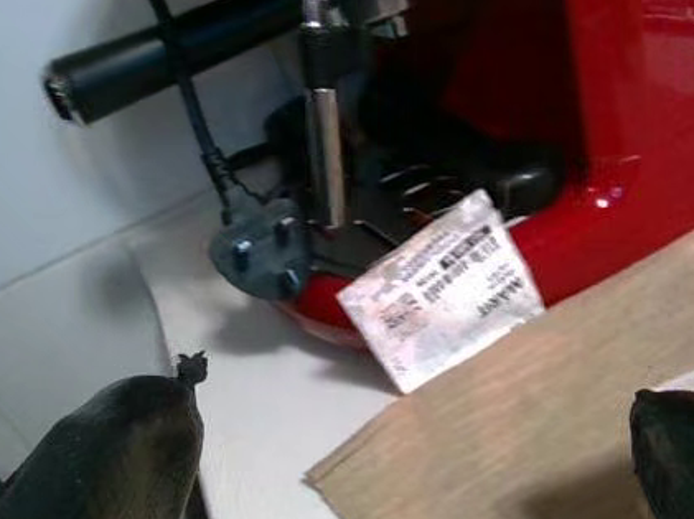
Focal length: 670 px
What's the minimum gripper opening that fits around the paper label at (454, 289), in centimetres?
7.1 centimetres
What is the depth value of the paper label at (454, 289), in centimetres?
26.4 centimetres
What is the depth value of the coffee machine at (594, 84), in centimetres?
26.1 centimetres
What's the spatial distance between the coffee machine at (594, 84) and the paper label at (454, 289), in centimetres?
9.7 centimetres
